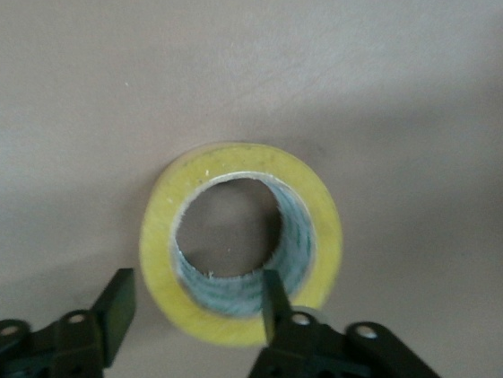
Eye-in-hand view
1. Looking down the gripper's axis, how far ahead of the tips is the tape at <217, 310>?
about 0.018 metres
